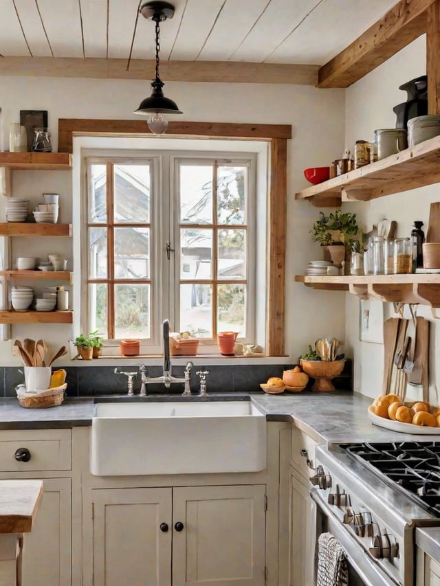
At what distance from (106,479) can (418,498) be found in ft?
5.13

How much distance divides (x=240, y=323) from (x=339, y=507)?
6.15 ft

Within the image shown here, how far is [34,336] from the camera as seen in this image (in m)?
3.54

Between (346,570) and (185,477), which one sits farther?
(185,477)

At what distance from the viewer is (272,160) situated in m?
3.69

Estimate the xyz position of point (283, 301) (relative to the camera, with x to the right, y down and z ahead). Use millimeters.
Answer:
(351, 49, 3707)

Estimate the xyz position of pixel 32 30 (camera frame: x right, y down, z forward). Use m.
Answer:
(-0.86, -1.20, 3.08)

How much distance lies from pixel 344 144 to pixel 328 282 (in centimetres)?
91

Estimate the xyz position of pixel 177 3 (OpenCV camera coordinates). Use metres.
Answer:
(-0.17, -1.19, 2.77)

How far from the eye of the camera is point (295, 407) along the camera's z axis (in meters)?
3.18

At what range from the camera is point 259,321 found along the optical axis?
386 cm

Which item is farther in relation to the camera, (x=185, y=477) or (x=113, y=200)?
(x=113, y=200)

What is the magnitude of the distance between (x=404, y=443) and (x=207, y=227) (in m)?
1.92

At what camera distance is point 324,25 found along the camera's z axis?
9.89 ft

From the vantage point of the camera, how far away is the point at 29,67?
3467mm

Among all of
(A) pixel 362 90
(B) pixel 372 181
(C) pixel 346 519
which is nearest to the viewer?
(C) pixel 346 519

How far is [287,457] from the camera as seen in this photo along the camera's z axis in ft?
10.0

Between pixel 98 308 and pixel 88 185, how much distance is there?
0.71 meters

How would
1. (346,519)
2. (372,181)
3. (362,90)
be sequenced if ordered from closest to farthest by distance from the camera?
(346,519), (372,181), (362,90)

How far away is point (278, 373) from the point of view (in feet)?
12.1

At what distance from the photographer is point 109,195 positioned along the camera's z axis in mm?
3844

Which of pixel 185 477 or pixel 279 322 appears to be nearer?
pixel 185 477

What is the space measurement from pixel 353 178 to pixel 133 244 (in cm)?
150
